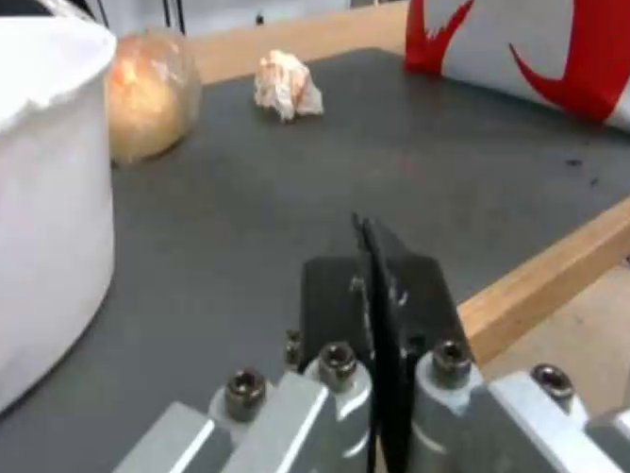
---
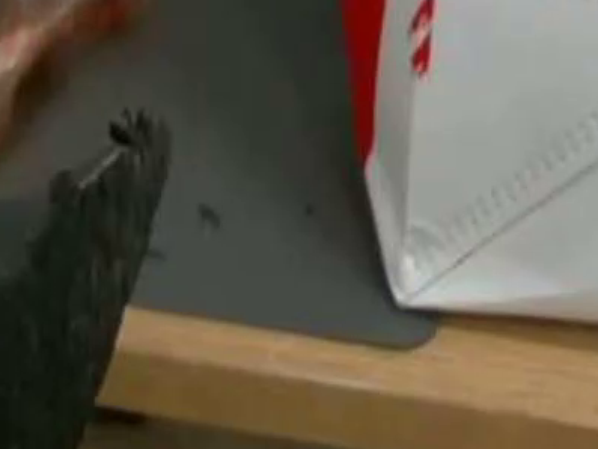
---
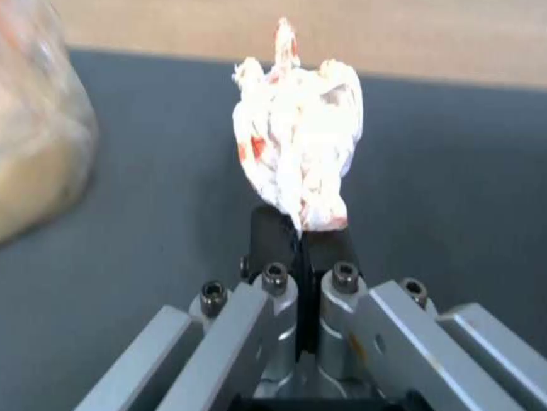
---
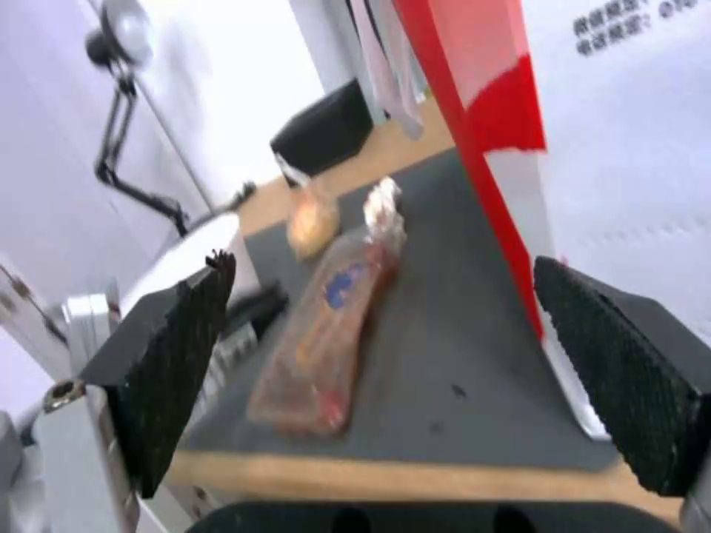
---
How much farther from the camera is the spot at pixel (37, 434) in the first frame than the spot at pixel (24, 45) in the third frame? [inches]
2.2

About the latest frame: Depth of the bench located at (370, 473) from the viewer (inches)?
10.6

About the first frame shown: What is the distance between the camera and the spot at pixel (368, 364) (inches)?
3.9

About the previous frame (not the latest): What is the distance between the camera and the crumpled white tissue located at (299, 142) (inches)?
4.4

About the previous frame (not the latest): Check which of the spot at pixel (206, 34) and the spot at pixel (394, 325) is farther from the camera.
spot at pixel (206, 34)

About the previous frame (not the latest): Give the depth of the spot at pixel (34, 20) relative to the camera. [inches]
5.1

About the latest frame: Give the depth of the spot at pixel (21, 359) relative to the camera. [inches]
36.4

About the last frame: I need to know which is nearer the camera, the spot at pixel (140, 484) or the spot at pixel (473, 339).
spot at pixel (140, 484)

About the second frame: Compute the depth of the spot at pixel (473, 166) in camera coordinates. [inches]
9.8

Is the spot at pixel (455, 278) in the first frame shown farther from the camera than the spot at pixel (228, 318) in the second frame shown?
no

